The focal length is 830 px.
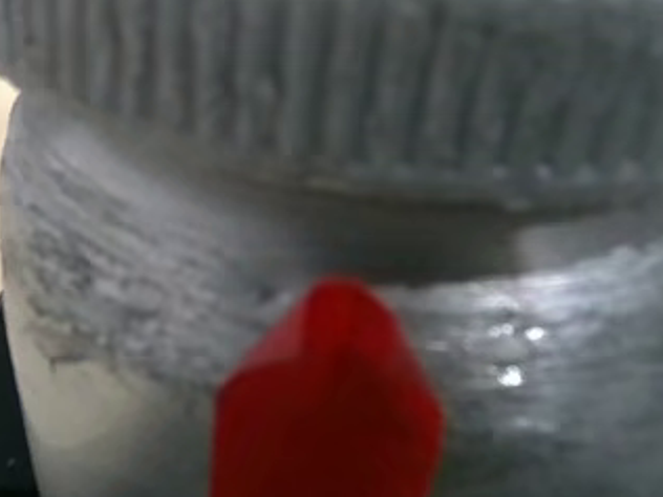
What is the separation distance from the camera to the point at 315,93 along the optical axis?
54mm

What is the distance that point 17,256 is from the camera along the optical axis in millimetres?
59

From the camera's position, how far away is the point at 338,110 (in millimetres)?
55

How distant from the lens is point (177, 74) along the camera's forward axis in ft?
0.178

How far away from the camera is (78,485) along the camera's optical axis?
0.194ft

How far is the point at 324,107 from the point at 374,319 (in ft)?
0.049

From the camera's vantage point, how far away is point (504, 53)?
0.053 metres

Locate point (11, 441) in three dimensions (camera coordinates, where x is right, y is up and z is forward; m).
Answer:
(-0.025, -0.015, 0.062)

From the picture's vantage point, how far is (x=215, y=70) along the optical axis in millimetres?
54

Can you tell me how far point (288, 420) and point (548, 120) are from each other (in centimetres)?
2.7

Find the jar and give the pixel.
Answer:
(393,464)

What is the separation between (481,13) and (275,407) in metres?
0.030

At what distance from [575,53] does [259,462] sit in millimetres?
35

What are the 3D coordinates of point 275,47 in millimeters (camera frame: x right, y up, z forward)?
(-4, 13, 53)

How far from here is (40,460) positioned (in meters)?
0.060
